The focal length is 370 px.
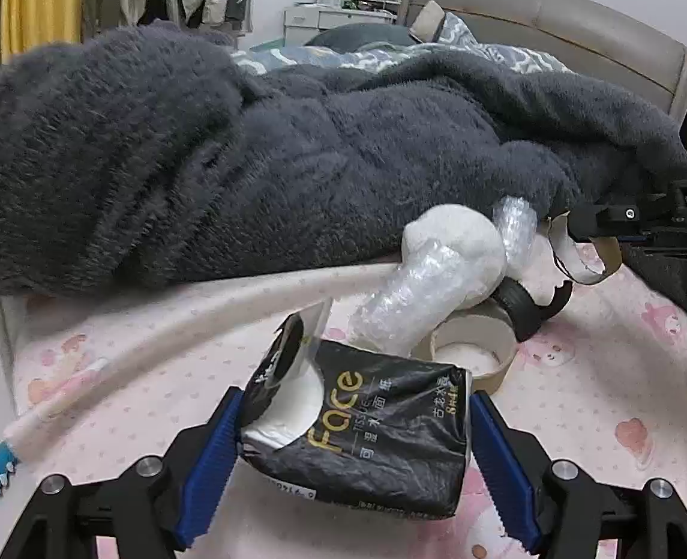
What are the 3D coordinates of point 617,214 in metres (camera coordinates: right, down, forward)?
(0.152, -0.039, 0.163)

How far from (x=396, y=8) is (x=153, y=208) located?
7.362ft

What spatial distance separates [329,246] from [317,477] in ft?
0.515

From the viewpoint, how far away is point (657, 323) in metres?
0.241

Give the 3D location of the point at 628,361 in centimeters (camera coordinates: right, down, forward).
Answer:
(20.1, 5.5, 19.9)

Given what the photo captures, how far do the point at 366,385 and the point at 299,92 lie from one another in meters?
0.393

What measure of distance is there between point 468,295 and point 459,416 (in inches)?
3.49

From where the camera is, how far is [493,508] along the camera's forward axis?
0.120 metres

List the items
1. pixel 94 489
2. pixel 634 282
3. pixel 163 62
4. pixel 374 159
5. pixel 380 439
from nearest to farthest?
1. pixel 94 489
2. pixel 380 439
3. pixel 163 62
4. pixel 374 159
5. pixel 634 282

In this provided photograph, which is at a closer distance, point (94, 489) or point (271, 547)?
point (94, 489)

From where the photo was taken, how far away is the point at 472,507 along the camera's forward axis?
0.398 ft

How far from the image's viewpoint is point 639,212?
0.502 ft

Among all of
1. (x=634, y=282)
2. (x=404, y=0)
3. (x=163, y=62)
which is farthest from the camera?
(x=404, y=0)

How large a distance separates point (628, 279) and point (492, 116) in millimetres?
240

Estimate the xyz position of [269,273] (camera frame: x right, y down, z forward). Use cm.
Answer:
(-4.5, -0.4, 22.0)

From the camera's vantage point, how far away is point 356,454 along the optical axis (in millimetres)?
97

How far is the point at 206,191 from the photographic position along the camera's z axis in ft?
0.607

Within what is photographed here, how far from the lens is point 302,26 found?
6.427 feet

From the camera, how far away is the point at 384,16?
5.522 ft

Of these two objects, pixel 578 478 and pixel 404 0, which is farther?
pixel 404 0

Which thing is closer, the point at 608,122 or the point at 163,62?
the point at 163,62

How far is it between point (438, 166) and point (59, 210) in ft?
0.787

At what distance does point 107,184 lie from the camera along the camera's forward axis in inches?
5.75
